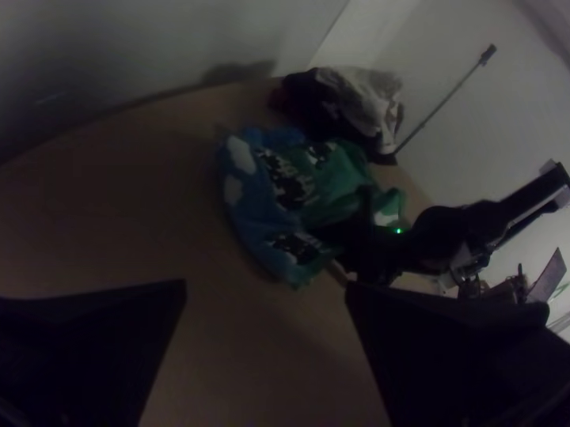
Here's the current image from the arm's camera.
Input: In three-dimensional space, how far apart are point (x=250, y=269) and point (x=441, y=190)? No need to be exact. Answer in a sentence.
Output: They're about 136 cm apart.
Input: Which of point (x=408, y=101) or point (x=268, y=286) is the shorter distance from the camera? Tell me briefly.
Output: Point (x=268, y=286), I think.
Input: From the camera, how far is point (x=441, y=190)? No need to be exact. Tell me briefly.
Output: Estimated at 134 cm.
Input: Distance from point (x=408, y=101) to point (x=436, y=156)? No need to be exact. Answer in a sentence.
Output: The distance is about 32 cm.
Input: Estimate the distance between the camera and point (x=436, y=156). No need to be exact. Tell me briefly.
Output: Roughly 128 cm.
